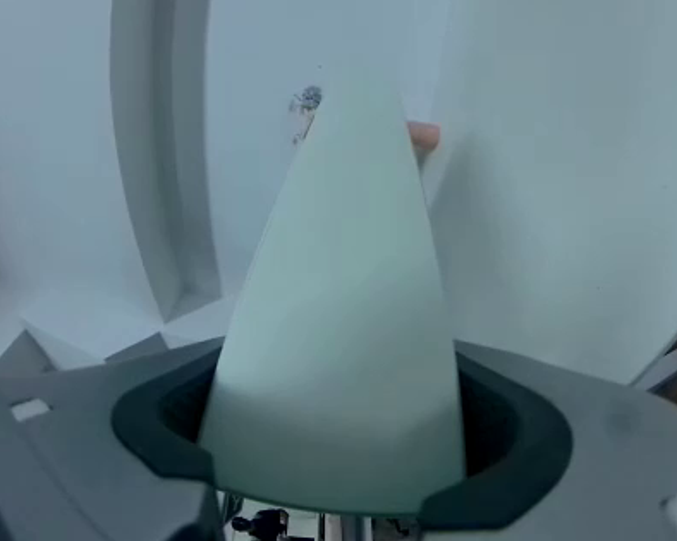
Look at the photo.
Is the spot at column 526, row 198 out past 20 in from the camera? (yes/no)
No.
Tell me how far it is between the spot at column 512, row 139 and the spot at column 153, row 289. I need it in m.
Around 0.931 m.
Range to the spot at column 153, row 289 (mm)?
Around 706 mm.
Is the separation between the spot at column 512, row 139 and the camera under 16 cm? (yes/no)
No.
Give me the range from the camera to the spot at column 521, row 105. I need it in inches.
Around 9.6 in.
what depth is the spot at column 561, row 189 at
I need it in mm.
Around 203 mm.
